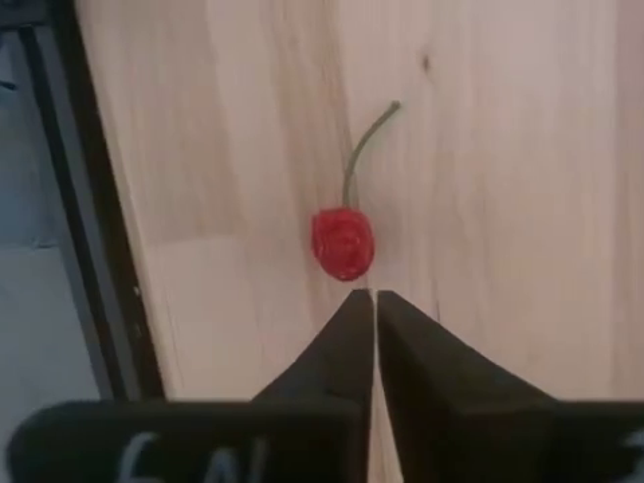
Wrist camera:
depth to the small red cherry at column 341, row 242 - 153mm
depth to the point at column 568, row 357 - 169mm
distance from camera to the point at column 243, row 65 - 161mm
